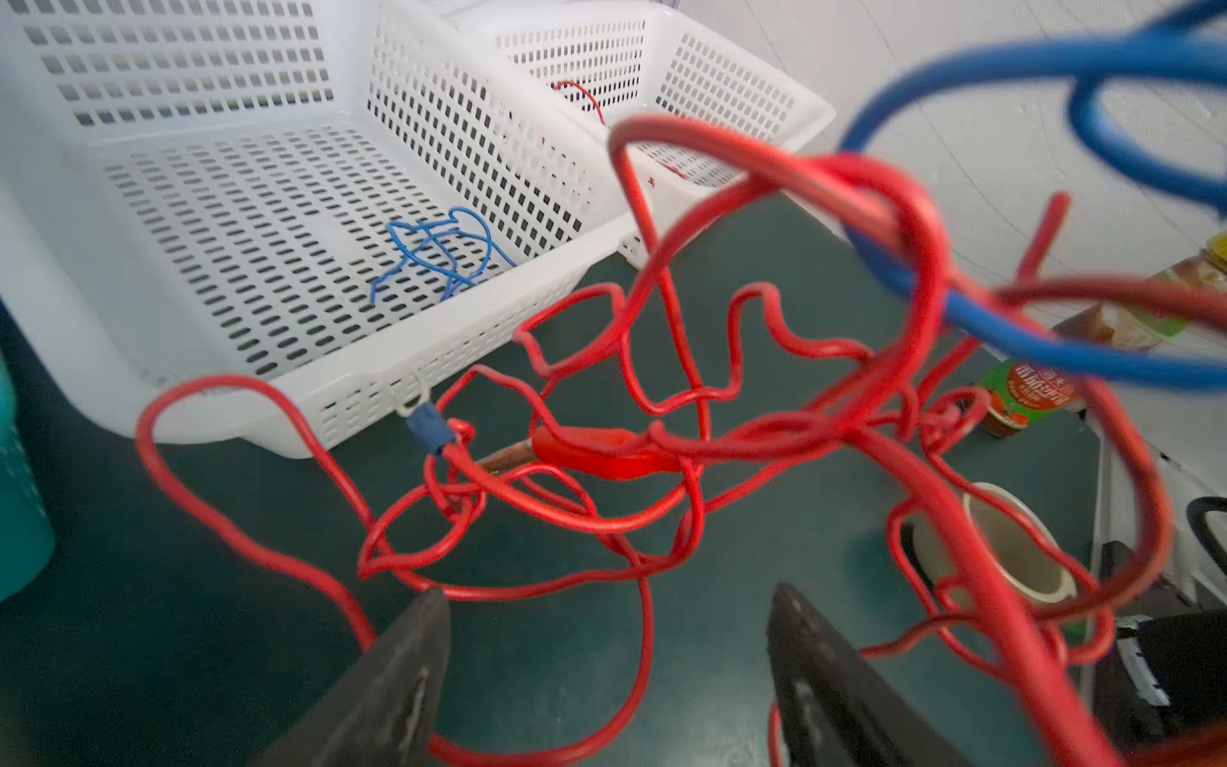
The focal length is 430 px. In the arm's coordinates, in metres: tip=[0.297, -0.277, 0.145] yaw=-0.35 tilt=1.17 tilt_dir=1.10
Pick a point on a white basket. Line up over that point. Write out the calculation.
White basket: at (223, 137)
Going straight down, the gripper lands at: (519, 685)
Error right in the picture: about -0.263 m
Error up in the picture: about 0.319 m
Picture right, in the arm's axes = (cos(yaw), sin(yaw)) = (cos(-0.35), sin(-0.35)) = (0.939, -0.343)
Picture up, in the arm's axes = (-sin(yaw), cos(yaw)) = (0.343, 0.939)
Move = error right * picture right + error up * picture up = -0.263 * (0.939, -0.343) + 0.319 * (0.343, 0.939) = (-0.138, 0.390) m
Target = tip + move = (0.297, -0.277) + (-0.138, 0.390) = (0.159, 0.113) m
Length of the move = sqrt((-0.138)^2 + 0.390^2) = 0.414 m
Lined up already (within 0.02 m)? 0.414 >= 0.02, so no
